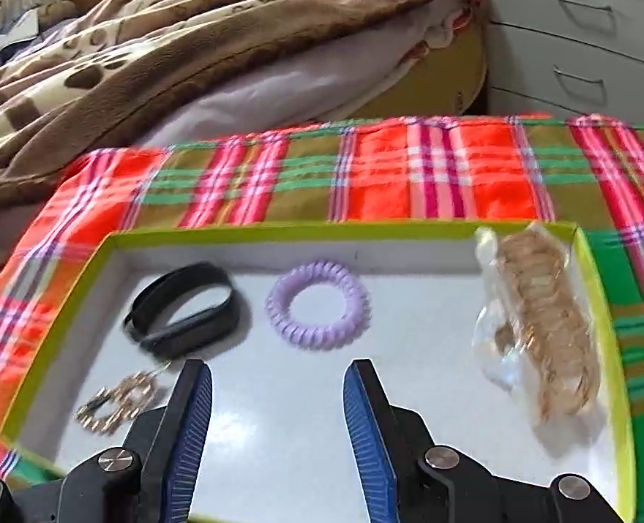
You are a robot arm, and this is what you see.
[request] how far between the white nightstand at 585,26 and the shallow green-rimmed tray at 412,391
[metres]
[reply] 0.750m.
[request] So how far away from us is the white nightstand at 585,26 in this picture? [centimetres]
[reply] 60.7cm.
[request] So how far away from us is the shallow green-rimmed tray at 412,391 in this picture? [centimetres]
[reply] 19.6cm.
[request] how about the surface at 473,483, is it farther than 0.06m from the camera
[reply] Yes.
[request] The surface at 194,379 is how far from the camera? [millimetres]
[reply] 102mm.
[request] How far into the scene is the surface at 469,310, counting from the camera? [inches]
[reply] 8.6in.
